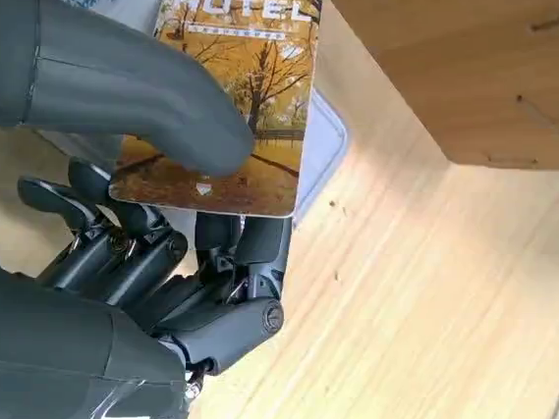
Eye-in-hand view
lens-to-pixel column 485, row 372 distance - 31.4cm.
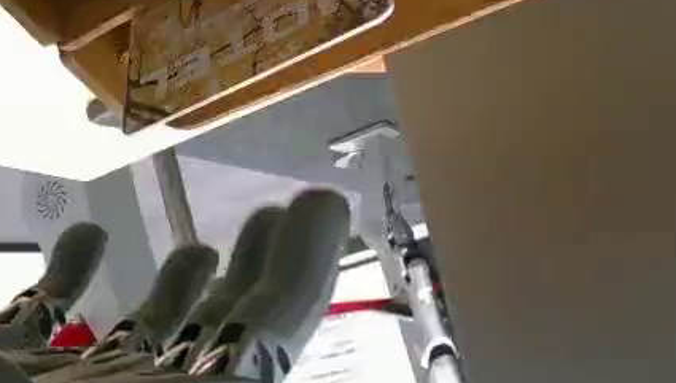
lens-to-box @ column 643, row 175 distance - 27.5cm.
